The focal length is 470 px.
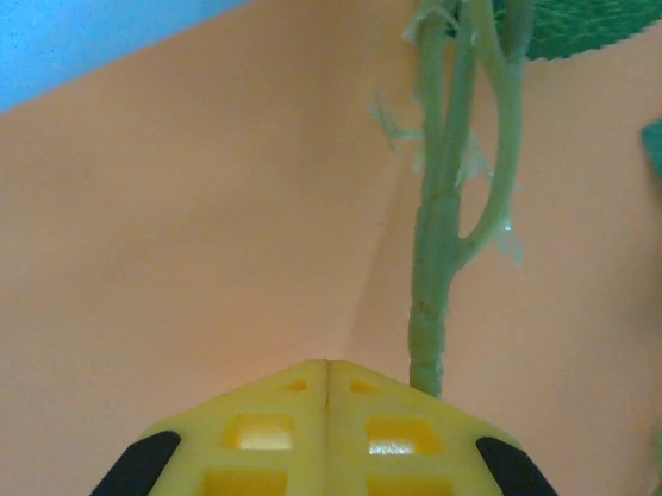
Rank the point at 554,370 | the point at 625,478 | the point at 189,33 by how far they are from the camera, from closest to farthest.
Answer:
the point at 189,33, the point at 554,370, the point at 625,478

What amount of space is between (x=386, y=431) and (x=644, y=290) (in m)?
0.089

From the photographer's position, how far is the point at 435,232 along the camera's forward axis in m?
0.098

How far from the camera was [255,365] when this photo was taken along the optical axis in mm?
99

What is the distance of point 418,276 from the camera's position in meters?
0.102

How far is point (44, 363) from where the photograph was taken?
0.087 meters

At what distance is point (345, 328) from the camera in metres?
0.102

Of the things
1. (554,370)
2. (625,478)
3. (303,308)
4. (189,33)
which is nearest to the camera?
(189,33)

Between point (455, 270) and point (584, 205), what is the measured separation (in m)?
0.035

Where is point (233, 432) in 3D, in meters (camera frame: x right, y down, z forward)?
(-0.015, 0.028, 0.071)

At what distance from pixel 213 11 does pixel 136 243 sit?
0.043 m

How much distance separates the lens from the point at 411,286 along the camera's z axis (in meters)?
0.102

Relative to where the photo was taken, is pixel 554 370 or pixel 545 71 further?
pixel 554 370

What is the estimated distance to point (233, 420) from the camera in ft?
0.232

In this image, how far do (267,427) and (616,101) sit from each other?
0.098 metres

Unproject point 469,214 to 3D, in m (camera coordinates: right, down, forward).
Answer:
(0.030, -0.007, 0.101)

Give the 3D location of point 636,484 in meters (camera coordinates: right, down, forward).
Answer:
(0.094, 0.073, 0.145)

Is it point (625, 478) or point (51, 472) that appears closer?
point (51, 472)

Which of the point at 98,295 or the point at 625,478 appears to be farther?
the point at 625,478

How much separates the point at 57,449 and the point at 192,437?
4.8 cm

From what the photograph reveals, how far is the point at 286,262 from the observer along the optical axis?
0.093m

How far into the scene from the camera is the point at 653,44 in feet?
0.325

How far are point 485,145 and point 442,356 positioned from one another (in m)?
0.049
